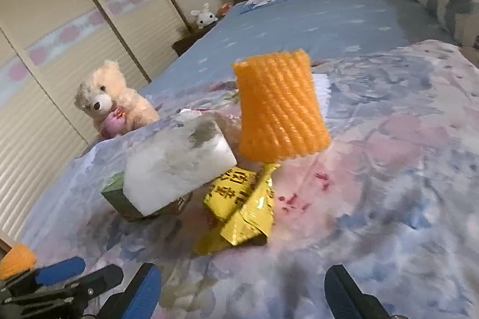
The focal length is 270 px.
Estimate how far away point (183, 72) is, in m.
0.96
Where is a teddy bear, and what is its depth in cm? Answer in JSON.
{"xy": [117, 110], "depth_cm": 53.2}
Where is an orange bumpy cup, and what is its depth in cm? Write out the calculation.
Location: (282, 122)
Opposite edges: (241, 114), (316, 98)
Size in the image = √((316 - 241)² + (114 - 98)²) = 77 px
Actual size ≈ 5.3 cm
Distance from the camera = focal length × actual size / size in the image = 270 × 5.3 / 77 = 18.6 cm
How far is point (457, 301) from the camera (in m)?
0.10
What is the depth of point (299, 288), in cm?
15.4
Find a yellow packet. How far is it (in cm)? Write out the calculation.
Location: (240, 197)
Opposite edges: (205, 205), (272, 212)
Size in the image = √((272 - 205)² + (212 - 205)²) = 67 px
Actual size ≈ 4.6 cm
Distance from the camera = focal length × actual size / size in the image = 270 × 4.6 / 67 = 18.5 cm
